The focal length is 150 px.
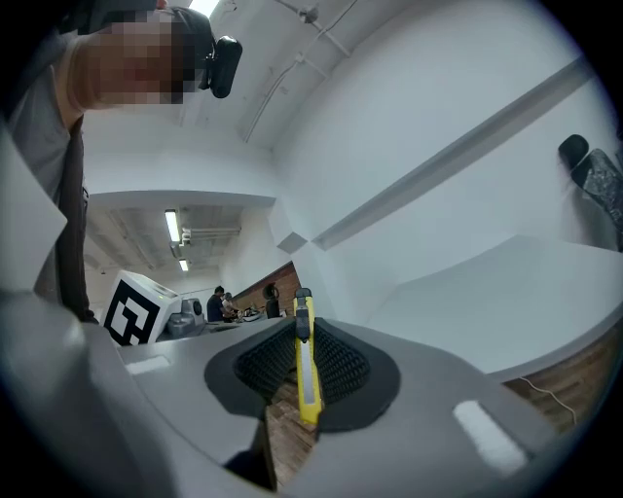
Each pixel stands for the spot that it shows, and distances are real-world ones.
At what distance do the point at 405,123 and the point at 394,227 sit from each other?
793mm

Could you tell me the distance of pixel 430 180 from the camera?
826 millimetres

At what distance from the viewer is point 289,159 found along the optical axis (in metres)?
1.682

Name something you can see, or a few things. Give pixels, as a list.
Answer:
- yellow utility knife (306, 374)

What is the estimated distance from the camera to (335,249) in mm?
1521

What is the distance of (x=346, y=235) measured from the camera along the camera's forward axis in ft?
4.637

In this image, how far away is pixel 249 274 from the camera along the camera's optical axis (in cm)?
315.3

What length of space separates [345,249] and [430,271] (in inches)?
30.56

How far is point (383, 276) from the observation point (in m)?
1.182

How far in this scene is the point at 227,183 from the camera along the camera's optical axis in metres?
1.317

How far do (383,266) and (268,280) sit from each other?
2207 mm

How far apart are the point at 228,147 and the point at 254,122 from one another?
462 mm

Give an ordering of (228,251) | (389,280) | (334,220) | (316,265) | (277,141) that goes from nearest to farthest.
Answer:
(389,280), (334,220), (316,265), (277,141), (228,251)

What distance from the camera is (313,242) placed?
159.0 cm

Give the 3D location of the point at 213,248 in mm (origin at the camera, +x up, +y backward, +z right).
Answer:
(-34, -4334, -3224)

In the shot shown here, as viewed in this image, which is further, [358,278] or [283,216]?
[283,216]

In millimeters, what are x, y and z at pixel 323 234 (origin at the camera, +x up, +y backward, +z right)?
(130, -1512, 124)
